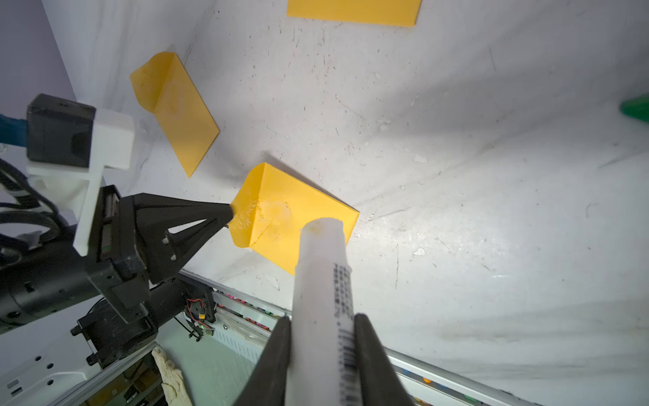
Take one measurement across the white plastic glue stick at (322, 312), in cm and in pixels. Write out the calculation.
Physical size ≈ 2.3 cm
Opposite edges: (292, 312), (353, 312)
Size in pixels = 353 − 292 = 61 px
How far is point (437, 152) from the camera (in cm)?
16.7
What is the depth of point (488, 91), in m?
0.143
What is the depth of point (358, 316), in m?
0.085
